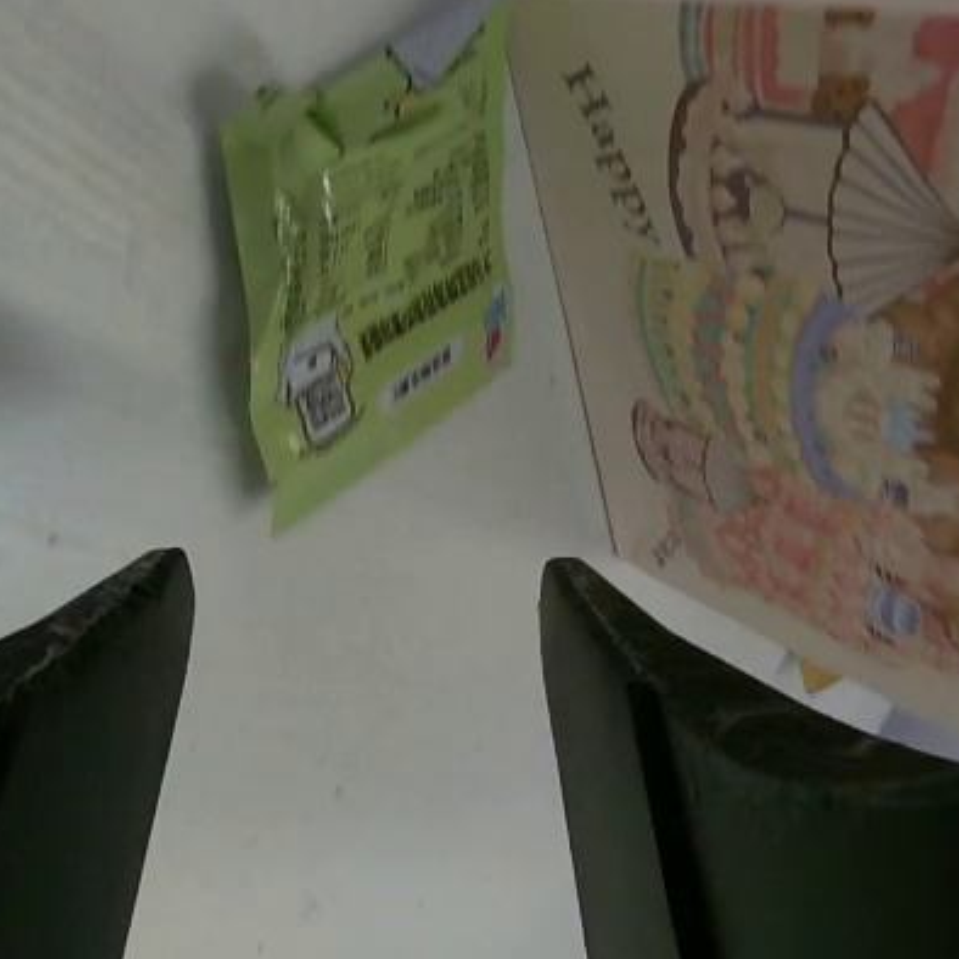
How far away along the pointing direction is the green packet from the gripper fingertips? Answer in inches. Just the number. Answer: 3.2
